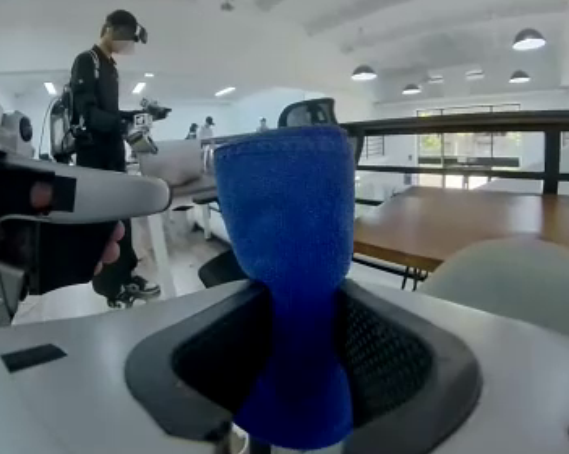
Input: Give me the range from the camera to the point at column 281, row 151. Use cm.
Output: 8.8 cm
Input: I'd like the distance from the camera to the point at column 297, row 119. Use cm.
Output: 106.9 cm
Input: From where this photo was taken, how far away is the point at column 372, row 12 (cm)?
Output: 318.0 cm
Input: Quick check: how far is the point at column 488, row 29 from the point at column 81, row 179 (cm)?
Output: 615.7 cm
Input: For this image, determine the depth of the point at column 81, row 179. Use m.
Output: 0.113 m
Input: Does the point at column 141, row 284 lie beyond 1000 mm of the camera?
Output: yep
